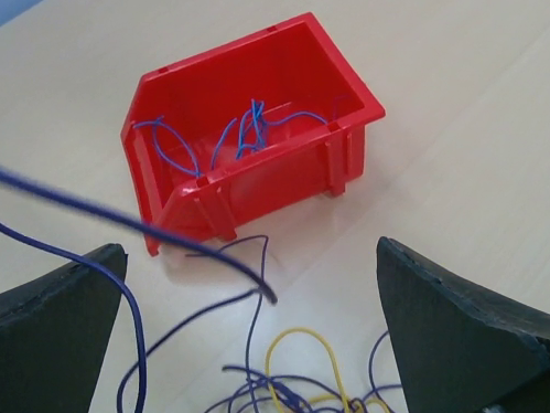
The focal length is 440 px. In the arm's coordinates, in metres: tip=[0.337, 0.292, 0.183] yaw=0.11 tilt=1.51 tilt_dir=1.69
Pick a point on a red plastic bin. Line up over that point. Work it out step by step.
Red plastic bin: at (288, 65)
Going straight down, the gripper lands at: (295, 370)
Error right in the image ≈ 0.012 m
Error up in the image ≈ 0.222 m
Image right, in the arm's axes = (cos(yaw), sin(yaw)) = (cos(0.11), sin(0.11)) = (0.994, 0.110)
Image up, in the arm's axes = (-sin(yaw), cos(yaw)) = (-0.110, 0.994)
Move = error right · image right + error up · image up = 0.012 · (0.994, 0.110) + 0.222 · (-0.110, 0.994) = (-0.012, 0.222) m
New position = tip + move = (0.337, 0.292) + (-0.012, 0.222) = (0.325, 0.514) m
Distance to move = √((-0.012)² + 0.222²) = 0.222 m
Lined up to begin with (within 0.02 m)? 0.222 ≥ 0.02, so no
